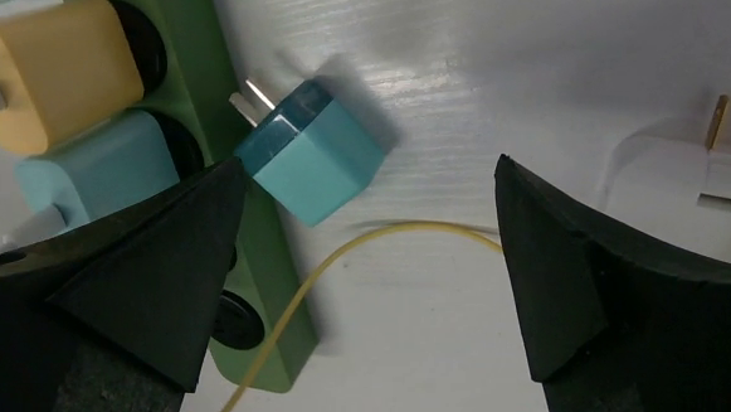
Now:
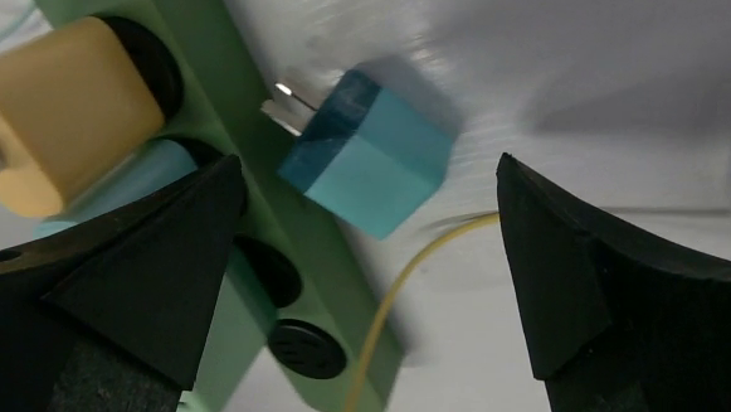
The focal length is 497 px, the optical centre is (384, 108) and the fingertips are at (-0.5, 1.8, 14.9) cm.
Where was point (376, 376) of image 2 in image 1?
[288, 356]
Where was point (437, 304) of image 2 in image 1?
[352, 298]
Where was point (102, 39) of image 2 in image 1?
[106, 17]
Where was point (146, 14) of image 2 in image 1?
[147, 3]
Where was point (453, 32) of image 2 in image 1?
[398, 64]
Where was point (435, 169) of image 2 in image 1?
[366, 175]
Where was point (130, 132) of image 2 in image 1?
[113, 99]
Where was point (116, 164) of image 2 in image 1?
[97, 122]
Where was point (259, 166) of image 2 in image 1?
[218, 147]
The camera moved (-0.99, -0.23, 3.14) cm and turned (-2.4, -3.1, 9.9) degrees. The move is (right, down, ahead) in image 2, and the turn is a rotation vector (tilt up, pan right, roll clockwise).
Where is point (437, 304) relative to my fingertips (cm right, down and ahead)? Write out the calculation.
Match in image 1: (352, 298)
Lens distortion: small
Without the rotation = (352, 298) rotated by (2.4, 3.1, -9.9) degrees = (410, 275)
Disparity in y = 275 − 304 = -29 px
Pixels from centre = 275 − 108 = 167 px
Depth = (focal length × move down − pixels from centre × move ahead) / disparity = (497 × (-0.23) − 167 × 3.14) / (-29) = (-114.31 − 524.38) / (-29) = -638.69 / (-29) = 22.0 cm
Right of the camera = (x − centre x) × depth / focal length = (437 − 384) × 22.0 / 497 = 2.3 cm
Down from the camera = (y − centre y) × depth / focal length = (304 − 108) × 22.0 / 497 = 8.7 cm
Offset = (right, down, depth) − fingertips = (2.3, 8.7, 22.0) − (-0.5, 1.8, 14.9) = (2.8, 6.9, 7.1) cm
Would closing now pinch that exact spot? no
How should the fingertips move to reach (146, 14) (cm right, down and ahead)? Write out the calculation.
Match in image 1: (147, 3)
Lens distortion: small
Without the rotation = (147, 3) rotated by (2.4, 3.1, -9.9) degrees = (161, 24)
Disparity in x = 161 − 146 = 15 px
Pixels from centre = 161 − 384 = -223 px
Depth = (focal length × move right − pixels from centre × move ahead) / disparity = (497 × (-0.99) − (-223) × 3.14) / 15 = (-492.03 − (-700.22)) / 15 = 208.19 / 15 = 13.9 cm
Right of the camera = (x − centre x) × depth / focal length = (146 − 384) × 13.9 / 497 = -6.7 cm
Down from the camera = (y − centre y) × depth / focal length = (14 − 108) × 13.9 / 497 = -2.6 cm
Offset = (right, down, depth) − fingertips = (-6.7, -2.6, 13.9) − (-0.5, 1.8, 14.9) = (-6.2, -4.4, -1.0) cm
Would closing now pinch that exact spot? no
